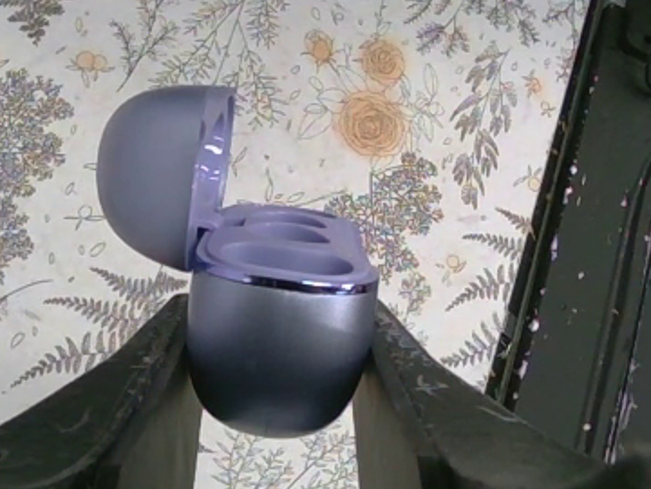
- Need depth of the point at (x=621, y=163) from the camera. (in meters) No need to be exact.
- Around 0.48 m.
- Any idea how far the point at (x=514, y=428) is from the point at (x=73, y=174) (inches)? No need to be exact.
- I'd say 14 in.
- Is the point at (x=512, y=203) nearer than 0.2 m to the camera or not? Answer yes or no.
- No
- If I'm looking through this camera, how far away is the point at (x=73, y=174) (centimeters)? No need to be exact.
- It's 40 cm away.
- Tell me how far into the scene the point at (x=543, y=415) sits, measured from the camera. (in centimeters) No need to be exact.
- It's about 43 cm away.
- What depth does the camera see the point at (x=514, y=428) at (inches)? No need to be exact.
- The camera is 3 in from the point at (x=514, y=428).
